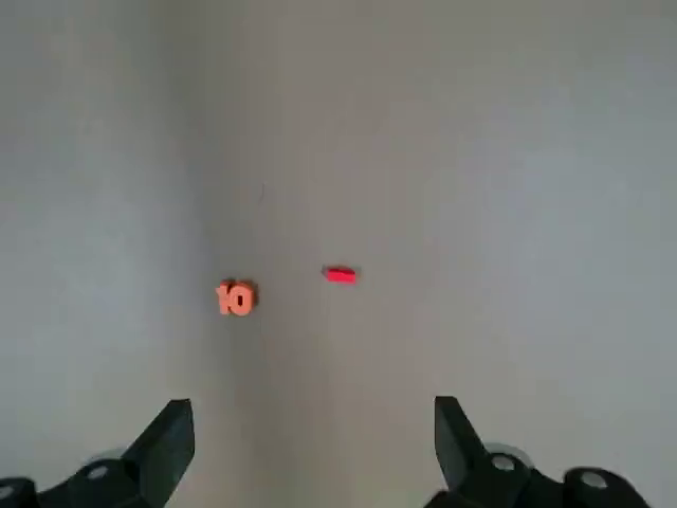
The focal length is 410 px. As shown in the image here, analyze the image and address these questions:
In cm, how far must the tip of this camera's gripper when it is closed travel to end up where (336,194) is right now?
31.3

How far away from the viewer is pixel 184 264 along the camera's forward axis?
474 mm

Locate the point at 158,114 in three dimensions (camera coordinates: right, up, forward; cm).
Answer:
(-18.8, 14.6, 42.1)

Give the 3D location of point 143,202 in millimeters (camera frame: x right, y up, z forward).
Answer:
(-218, 59, 452)

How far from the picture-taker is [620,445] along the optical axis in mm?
536

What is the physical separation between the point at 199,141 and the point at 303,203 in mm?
126

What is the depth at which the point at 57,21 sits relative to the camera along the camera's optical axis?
39.5cm

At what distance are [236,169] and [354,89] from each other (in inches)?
5.87

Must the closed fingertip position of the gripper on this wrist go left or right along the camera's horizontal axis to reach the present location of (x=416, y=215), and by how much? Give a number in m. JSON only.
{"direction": "right", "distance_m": 0.092}

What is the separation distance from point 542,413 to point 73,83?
662 mm

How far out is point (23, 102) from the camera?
0.421m

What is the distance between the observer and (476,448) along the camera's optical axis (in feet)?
0.345

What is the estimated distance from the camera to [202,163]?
1.433ft

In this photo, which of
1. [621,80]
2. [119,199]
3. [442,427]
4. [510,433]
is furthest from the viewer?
[510,433]

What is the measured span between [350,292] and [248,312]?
122 millimetres

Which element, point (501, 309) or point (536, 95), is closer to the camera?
point (536, 95)

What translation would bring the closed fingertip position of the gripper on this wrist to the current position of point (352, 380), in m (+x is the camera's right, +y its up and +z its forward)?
(0.025, -0.103, 0.362)

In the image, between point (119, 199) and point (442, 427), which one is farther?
point (119, 199)

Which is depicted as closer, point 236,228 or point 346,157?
point 346,157

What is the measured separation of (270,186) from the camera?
0.444 metres

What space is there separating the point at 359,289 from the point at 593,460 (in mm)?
403

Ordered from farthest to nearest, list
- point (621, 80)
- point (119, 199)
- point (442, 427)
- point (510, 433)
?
point (510, 433) → point (119, 199) → point (621, 80) → point (442, 427)

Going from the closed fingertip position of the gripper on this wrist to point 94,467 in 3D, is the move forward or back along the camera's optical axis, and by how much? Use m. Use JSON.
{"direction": "back", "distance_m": 0.059}

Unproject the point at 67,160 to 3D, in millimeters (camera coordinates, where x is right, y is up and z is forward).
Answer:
(-295, 103, 439)

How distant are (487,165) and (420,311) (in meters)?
0.180

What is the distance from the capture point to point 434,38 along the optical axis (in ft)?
1.277

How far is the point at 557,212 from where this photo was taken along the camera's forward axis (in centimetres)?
44.0
